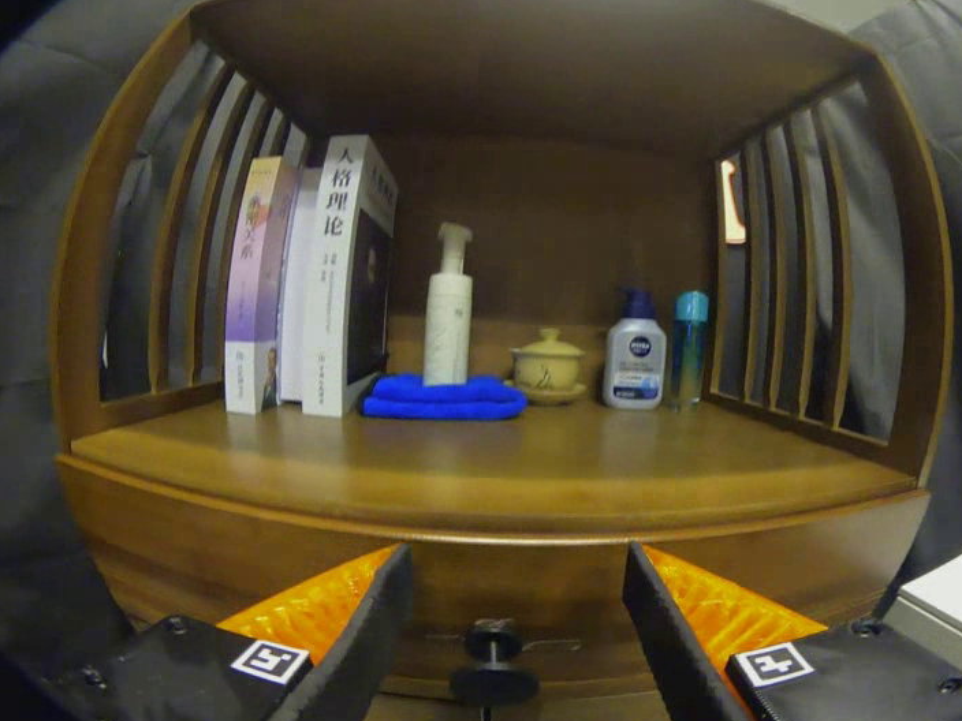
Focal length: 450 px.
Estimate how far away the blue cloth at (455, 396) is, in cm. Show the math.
Actual size ~ 12.7 cm
Edge pixels: (369, 395), (525, 398)
Apparent size = sqrt((525 - 369)**2 + (398 - 395)**2) = 156 px
Distance from the camera = focal length * actual size / apparent size = 450 * 12.7 / 156 = 36.6 cm
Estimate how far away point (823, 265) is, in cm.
31.7
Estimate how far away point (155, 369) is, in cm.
24.9
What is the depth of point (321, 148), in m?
0.459
